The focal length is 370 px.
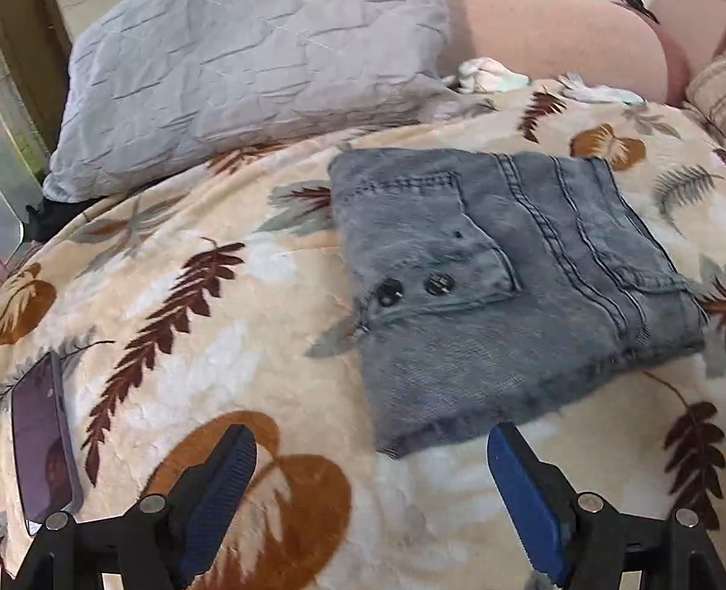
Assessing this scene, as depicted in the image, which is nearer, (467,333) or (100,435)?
(467,333)

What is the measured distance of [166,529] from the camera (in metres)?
0.061

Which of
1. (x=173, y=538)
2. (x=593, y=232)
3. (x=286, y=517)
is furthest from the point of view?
(x=593, y=232)

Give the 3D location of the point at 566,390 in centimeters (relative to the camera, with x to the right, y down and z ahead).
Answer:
(11.0, 5.0, 17.4)

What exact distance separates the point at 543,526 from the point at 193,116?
1.586 feet

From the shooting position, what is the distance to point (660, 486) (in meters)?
0.128

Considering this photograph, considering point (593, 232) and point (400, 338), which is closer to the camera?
point (400, 338)

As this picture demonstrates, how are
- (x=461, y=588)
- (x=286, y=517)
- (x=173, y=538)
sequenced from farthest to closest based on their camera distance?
(x=286, y=517), (x=461, y=588), (x=173, y=538)

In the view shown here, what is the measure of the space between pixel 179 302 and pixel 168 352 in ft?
0.160

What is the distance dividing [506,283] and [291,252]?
0.180 meters

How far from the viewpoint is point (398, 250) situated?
0.191m

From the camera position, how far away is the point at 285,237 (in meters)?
0.306

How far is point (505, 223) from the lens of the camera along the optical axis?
19.9 centimetres

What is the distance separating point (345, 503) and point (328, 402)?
0.187ft

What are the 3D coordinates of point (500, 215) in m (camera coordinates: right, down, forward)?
(0.081, -0.048, 0.205)

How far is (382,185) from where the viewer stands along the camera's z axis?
23.3 cm

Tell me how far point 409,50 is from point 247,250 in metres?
0.301

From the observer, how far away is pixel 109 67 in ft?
1.149

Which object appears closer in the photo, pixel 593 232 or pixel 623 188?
pixel 593 232

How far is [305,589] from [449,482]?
92 millimetres

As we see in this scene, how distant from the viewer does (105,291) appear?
301mm

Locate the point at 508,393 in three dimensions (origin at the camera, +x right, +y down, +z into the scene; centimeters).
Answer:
(6.1, 4.0, 14.2)

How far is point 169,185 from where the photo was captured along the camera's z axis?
1.304 ft
